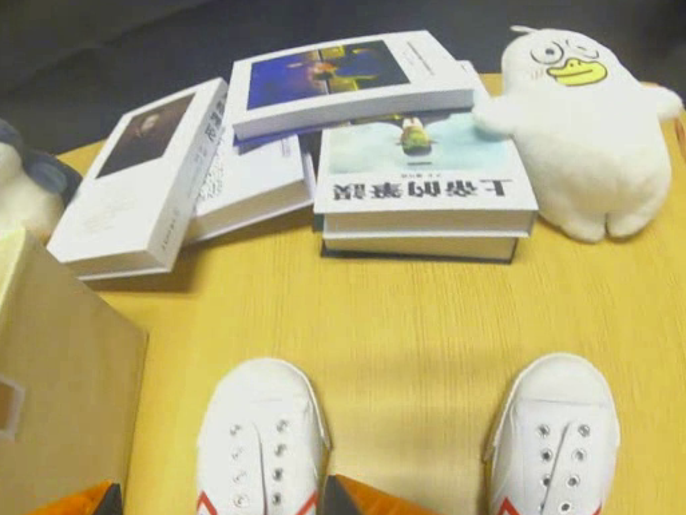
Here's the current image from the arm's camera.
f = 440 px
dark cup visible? No.
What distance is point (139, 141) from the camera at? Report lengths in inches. Estimated at 18.0 inches.
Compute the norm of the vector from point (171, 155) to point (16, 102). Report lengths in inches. Roughly 20.0 inches.
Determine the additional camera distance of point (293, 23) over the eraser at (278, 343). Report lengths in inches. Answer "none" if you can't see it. none
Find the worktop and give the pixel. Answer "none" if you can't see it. (409, 328)
